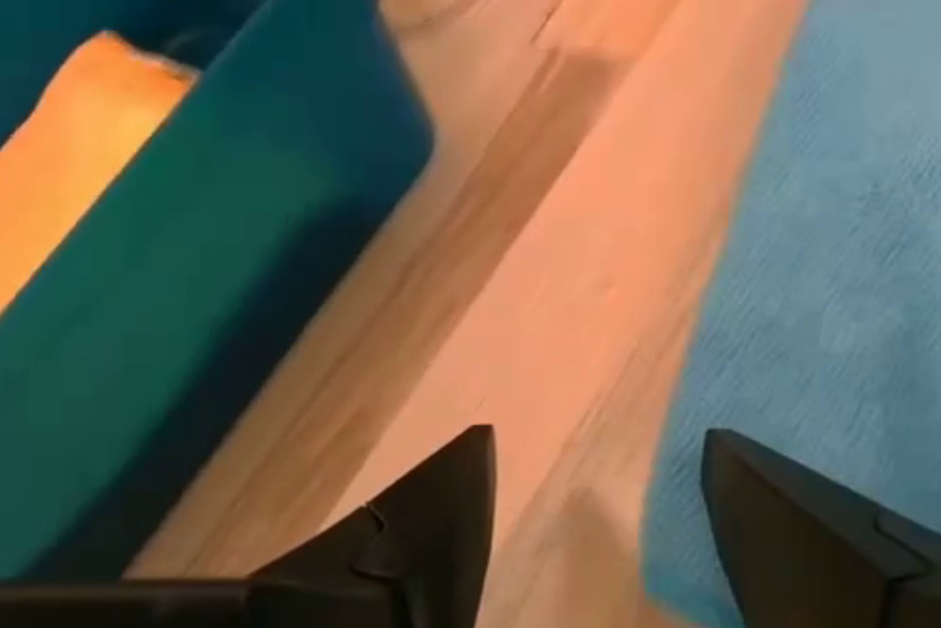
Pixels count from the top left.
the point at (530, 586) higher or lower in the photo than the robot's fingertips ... lower
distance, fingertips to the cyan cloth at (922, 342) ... 7 cm
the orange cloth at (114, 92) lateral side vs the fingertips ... left
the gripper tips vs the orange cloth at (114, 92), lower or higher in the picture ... lower
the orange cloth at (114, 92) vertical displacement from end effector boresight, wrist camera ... 7 cm up
